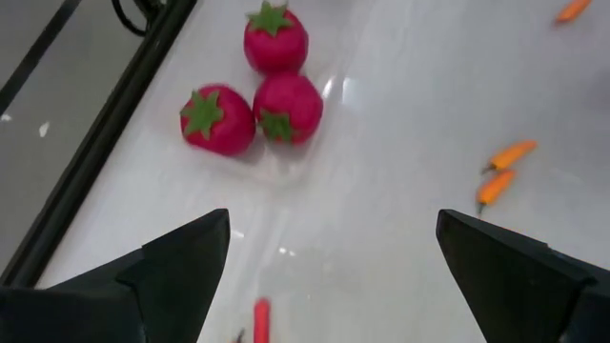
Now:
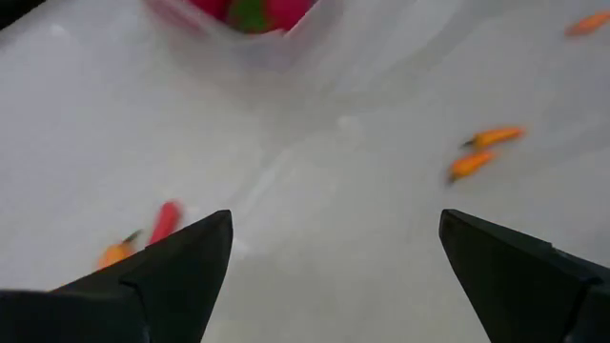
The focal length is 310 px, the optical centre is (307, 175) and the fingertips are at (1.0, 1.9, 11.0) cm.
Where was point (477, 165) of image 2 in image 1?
[501, 188]
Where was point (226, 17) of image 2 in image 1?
[254, 133]
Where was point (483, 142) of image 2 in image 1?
[502, 165]
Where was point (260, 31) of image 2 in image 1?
[286, 139]
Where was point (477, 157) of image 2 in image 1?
[500, 180]
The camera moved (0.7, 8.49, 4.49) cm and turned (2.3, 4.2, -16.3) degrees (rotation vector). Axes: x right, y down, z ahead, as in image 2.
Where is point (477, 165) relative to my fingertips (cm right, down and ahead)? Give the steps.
Same point in image 1: (501, 188)
Lens distortion: small
Without the rotation = (501, 188) rotated by (-2.3, -4.2, 16.3) degrees = (459, 249)
Disparity in y = 249 - 165 = 84 px
Pixels from centre = 249 - 175 = 74 px
Depth = (focal length · move down - pixels from centre · move ahead) / disparity = (310 · 8.49 - 74 · 4.49) / 84 = (2631.9 - 332.26) / 84 = 2299.64 / 84 = 27.4 cm
Right of the camera = (x - centre x) · depth / focal length = (477 - 307) · 27.4 / 310 = 15.0 cm
Down from the camera = (y - centre y) · depth / focal length = (165 - 175) · 27.4 / 310 = -0.9 cm
Offset = (right, down, depth) - fingertips = (15.0, -0.9, 27.4) - (1.0, 1.9, 11.0) = (14.0, -2.8, 16.4) cm
Between the fingers? no
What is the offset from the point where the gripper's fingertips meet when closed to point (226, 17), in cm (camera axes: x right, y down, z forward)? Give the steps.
Same point in image 1: (254, 133)
Lens distortion: small
Without the rotation = (254, 133) rotated by (-2.3, -4.2, 16.3) degrees = (243, 128)
Disparity in y = 128 - 17 = 111 px
Pixels from centre = 128 - 175 = -47 px
Depth = (focal length · move down - pixels from centre · move ahead) / disparity = (310 · 8.49 - (-47) · 4.49) / 111 = (2631.9 - (-211.03)) / 111 = 2842.93 / 111 = 25.6 cm
Right of the camera = (x - centre x) · depth / focal length = (226 - 307) · 25.6 / 310 = -6.7 cm
Down from the camera = (y - centre y) · depth / focal length = (17 - 175) · 25.6 / 310 = -13.0 cm
Offset = (right, down, depth) - fingertips = (-6.7, -13.0, 25.6) - (1.0, 1.9, 11.0) = (-7.7, -14.9, 14.6) cm
Between the fingers? no
